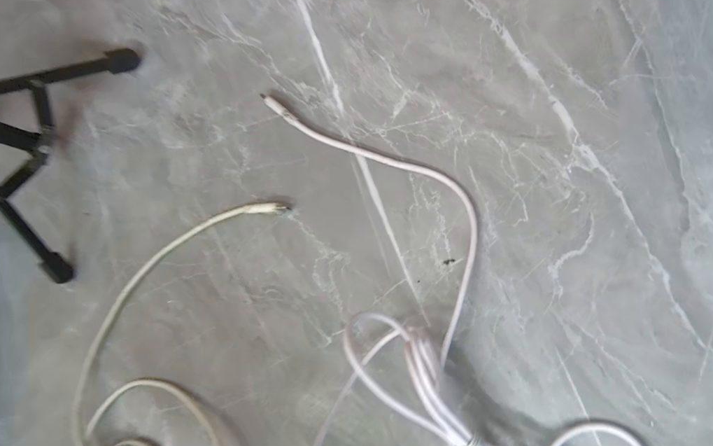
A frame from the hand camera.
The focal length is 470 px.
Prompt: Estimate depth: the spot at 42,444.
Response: 41.1 centimeters

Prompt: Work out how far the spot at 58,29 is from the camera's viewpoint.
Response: 47.9 centimeters

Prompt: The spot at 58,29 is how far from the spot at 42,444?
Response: 32.1 centimeters

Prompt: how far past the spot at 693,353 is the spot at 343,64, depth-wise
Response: 13.0 centimeters

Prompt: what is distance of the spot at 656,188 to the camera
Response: 24.9 centimeters

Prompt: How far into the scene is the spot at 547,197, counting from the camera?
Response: 27.5 centimeters

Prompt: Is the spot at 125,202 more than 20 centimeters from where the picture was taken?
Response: yes

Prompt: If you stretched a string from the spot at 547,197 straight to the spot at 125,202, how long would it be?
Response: 32.3 centimeters

